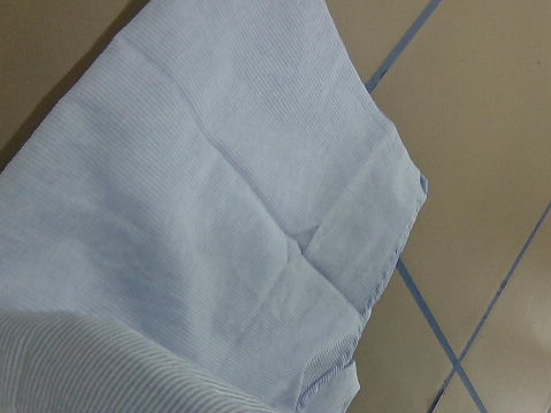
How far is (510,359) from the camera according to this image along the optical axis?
78.8 cm

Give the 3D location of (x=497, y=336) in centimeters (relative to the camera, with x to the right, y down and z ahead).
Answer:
(31.1, 18.2, 74.3)

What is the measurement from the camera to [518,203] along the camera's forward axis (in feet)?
2.287

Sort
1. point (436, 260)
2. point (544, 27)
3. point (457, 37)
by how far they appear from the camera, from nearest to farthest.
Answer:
1. point (457, 37)
2. point (436, 260)
3. point (544, 27)

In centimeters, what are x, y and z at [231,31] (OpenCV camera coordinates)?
(-2.9, -11.4, 35.5)

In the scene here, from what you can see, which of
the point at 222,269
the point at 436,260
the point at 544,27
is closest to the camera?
the point at 222,269

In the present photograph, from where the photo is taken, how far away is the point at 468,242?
623 millimetres

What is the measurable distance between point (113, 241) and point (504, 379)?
2.260ft

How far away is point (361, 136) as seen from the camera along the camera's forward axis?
17.86 inches

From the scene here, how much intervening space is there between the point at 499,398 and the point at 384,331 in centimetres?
37.6

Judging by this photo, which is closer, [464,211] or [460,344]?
[464,211]

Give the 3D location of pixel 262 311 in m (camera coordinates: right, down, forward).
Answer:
(-0.010, 0.081, 0.412)

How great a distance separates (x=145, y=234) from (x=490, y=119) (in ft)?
1.433

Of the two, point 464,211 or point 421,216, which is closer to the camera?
point 421,216

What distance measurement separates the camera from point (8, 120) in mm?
277

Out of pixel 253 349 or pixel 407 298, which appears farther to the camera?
pixel 407 298

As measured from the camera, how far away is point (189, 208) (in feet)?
1.155

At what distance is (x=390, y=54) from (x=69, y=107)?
0.923 feet

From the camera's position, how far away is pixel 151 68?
12.70 inches

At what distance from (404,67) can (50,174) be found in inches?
12.64

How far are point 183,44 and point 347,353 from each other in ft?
1.029

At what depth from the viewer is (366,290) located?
484mm

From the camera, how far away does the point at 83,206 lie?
0.989 feet
